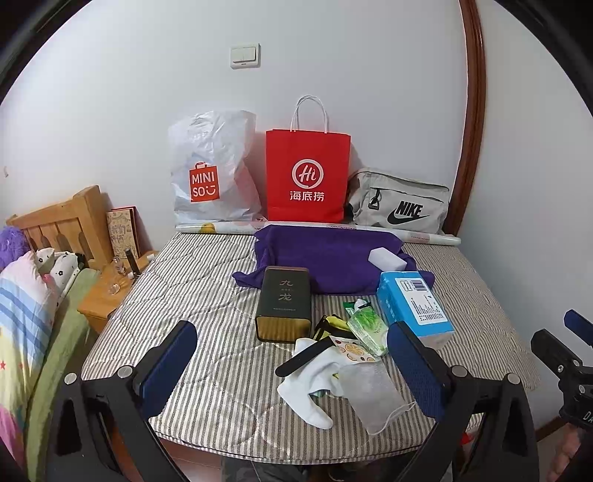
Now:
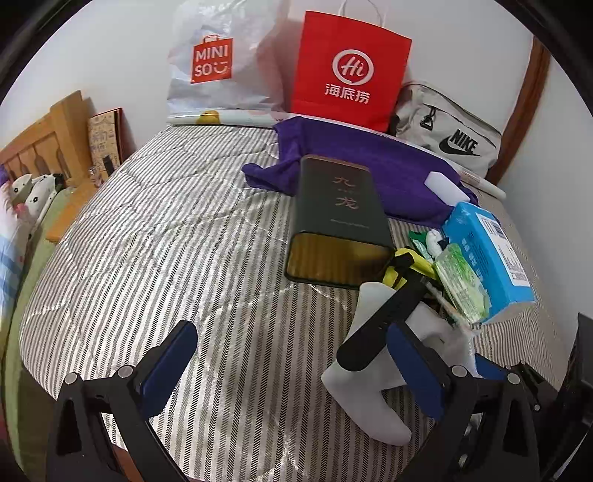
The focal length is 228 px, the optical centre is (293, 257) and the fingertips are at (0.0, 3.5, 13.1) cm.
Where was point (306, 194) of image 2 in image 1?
[264, 294]
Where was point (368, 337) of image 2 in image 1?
[290, 365]
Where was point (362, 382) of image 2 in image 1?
[297, 389]
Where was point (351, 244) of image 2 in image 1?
[286, 320]
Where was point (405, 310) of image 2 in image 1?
[317, 351]
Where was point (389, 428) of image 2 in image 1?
[317, 417]
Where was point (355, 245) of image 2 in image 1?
[288, 320]
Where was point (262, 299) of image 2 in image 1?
[246, 351]
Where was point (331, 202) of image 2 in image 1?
[276, 298]
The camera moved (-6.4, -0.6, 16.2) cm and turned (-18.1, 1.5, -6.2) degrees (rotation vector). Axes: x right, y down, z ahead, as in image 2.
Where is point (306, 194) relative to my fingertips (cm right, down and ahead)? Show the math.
Same point in image 1: (264, 294)
Lens distortion: small
With the camera's turn undone = (264, 294) rotated by (18.1, -1.5, 6.2) degrees = (258, 218)
Shift in x = 258 - 306 = -48 px
Pixels from centre = 258 - 293 = -35 px
Depth = (focal length * move right - pixels from centre * move ahead) / shift = (228 * (-6.4) - (-35) * 16.2) / (-48) = (-1459.2 - (-567)) / (-48) = -892.2 / (-48) = 18.6 cm
Right of the camera = (x - centre x) * depth / focal length = (306 - 293) * 18.6 / 228 = 1.1 cm
Down from the camera = (y - centre y) * depth / focal length = (194 - 257) * 18.6 / 228 = -5.1 cm
Offset = (right, down, depth) - fingertips = (1.1, -5.1, 18.6) - (0.0, 3.5, 13.1) = (1.1, -8.6, 5.5) cm
Between the fingers? no
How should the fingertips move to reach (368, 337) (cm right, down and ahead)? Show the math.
Same point in image 1: (290, 365)
Lens distortion: too large to triangulate
Depth by eye ≈ 12.9 cm
Right of the camera ≈ 4.6 cm
Down from the camera ≈ 4.9 cm
Offset = (right, down, depth) - fingertips = (4.6, 4.9, 12.9) - (0.0, 3.5, 13.1) = (4.6, 1.4, -0.2) cm
Between the fingers? maybe
